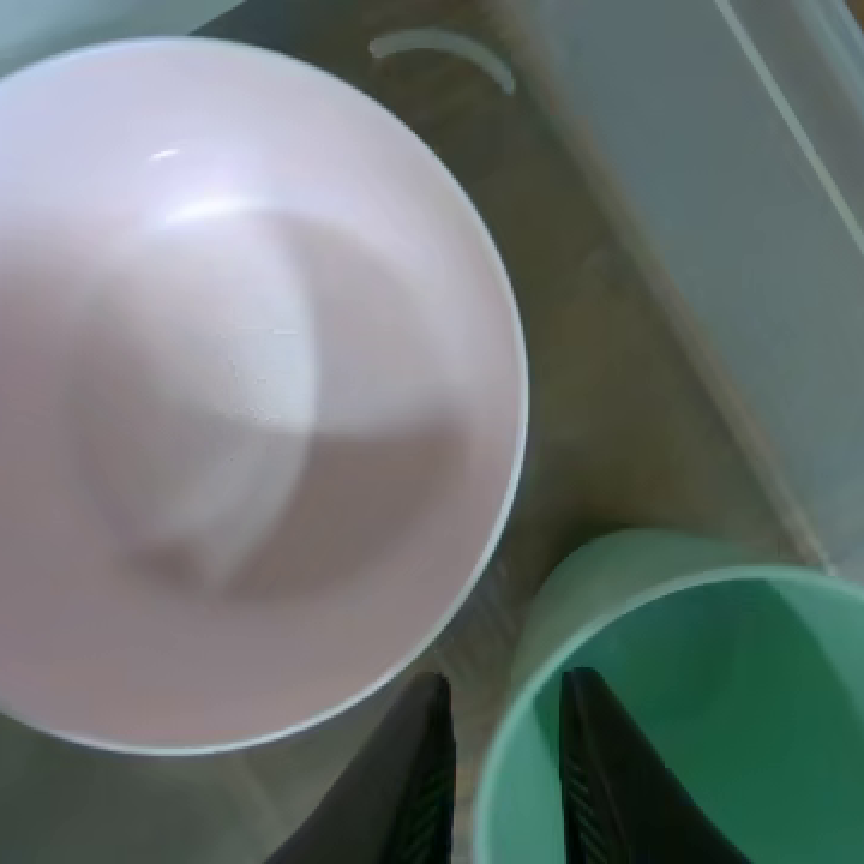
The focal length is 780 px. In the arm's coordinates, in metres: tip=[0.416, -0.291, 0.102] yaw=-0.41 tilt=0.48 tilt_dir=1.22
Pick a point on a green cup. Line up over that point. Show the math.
Green cup: at (728, 668)
Going straight down, the gripper lands at: (521, 574)
Gap right in the image ~ 0.051 m
Gap up in the image ~ -0.019 m
Image right, in the arm's axes = (cos(yaw), sin(yaw)) = (cos(-0.41), sin(-0.41)) = (0.917, -0.399)
Image up, in the arm's axes = (-sin(yaw), cos(yaw)) = (0.399, 0.917)
Move = gap right * image right + gap up * image up = 0.051 * (0.917, -0.399) + (-0.019) * (0.399, 0.917) = (0.039, -0.038) m
New position = tip + move = (0.416, -0.291) + (0.039, -0.038) = (0.455, -0.329) m
Length of the move = sqrt(0.039**2 + (-0.038)**2) = 0.054 m
Lined up before moving (within 0.02 m)? 0.054 >= 0.02, so no
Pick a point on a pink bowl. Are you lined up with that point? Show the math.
Pink bowl: at (171, 361)
Going straight down, the gripper lands at: (521, 574)
Gap right in the image ~ -0.084 m
Gap up in the image ~ 0.052 m
Image right, in the arm's axes = (cos(yaw), sin(yaw)) = (cos(-0.41), sin(-0.41)) = (0.917, -0.399)
Image up, in the arm's axes = (-sin(yaw), cos(yaw)) = (0.399, 0.917)
Move = gap right * image right + gap up * image up = -0.084 * (0.917, -0.399) + 0.052 * (0.399, 0.917) = (-0.056, 0.081) m
New position = tip + move = (0.416, -0.291) + (-0.056, 0.081) = (0.360, -0.210) m
Length of the move = sqrt((-0.056)**2 + 0.081**2) = 0.098 m
Lined up (within 0.02 m)? 0.098 >= 0.02, so no
